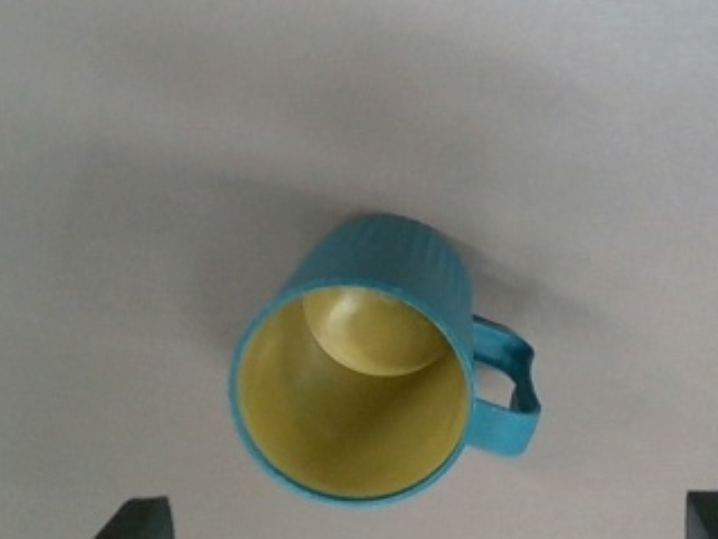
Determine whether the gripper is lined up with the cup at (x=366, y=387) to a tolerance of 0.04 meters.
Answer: No
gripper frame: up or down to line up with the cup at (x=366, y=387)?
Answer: Down
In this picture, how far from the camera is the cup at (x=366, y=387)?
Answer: 0.369 meters
